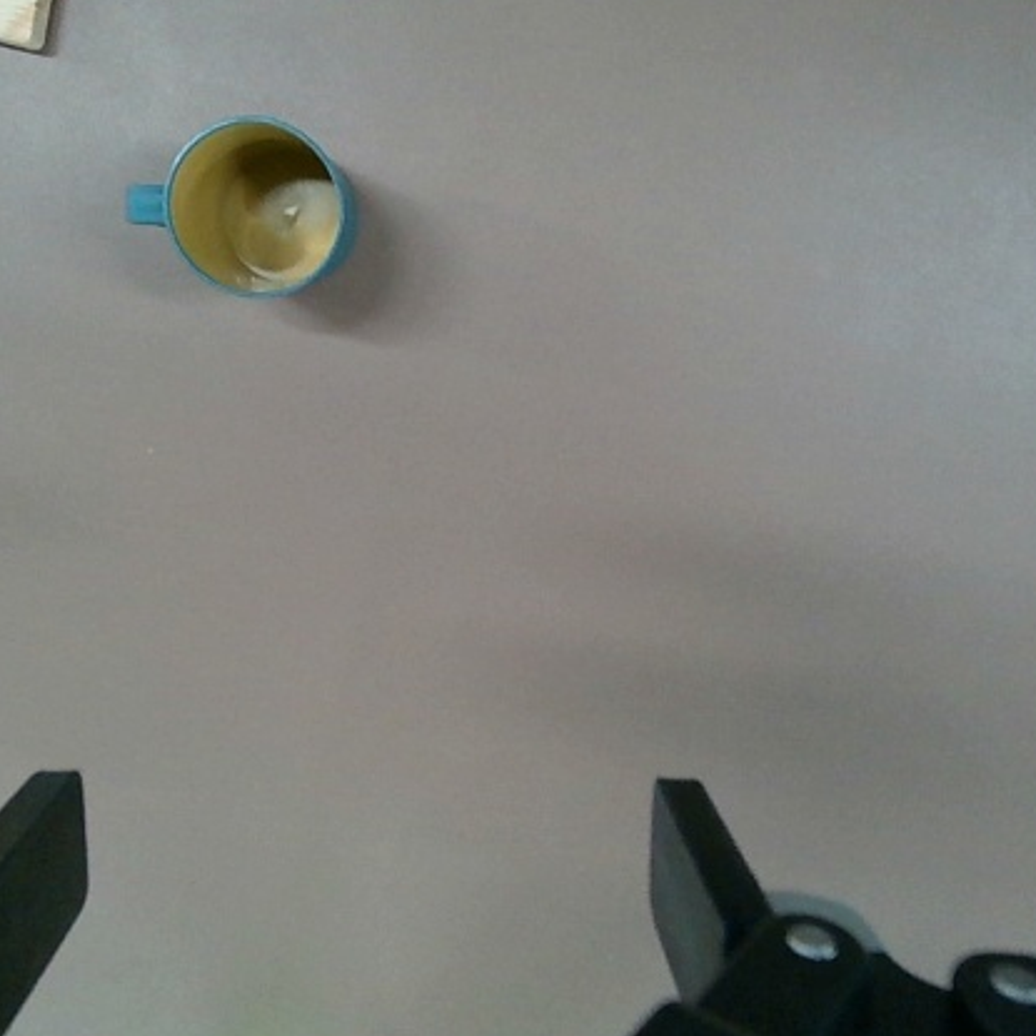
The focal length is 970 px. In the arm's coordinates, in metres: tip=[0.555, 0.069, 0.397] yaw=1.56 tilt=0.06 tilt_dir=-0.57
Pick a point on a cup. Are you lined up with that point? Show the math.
Cup: at (253, 205)
Spot straight below the gripper: (436, 438)
Error right in the image ≈ -0.099 m
Error up in the image ≈ 0.131 m
Image right, in the arm's axes = (cos(yaw), sin(yaw)) = (cos(1.56), sin(1.56)) = (0.011, 1.000)
Image up, in the arm's axes = (-sin(yaw), cos(yaw)) = (-1.000, 0.011)
Move = error right · image right + error up · image up = -0.099 · (0.011, 1.000) + 0.131 · (-1.000, 0.011) = (-0.132, -0.098) m
Goal = tip + move = (0.555, 0.069) + (-0.132, -0.098) = (0.423, -0.029) m
Distance to move = √((-0.132)² + (-0.098)²) = 0.164 m
Lined up (within 0.02 m)? 0.164 ≥ 0.02, so no
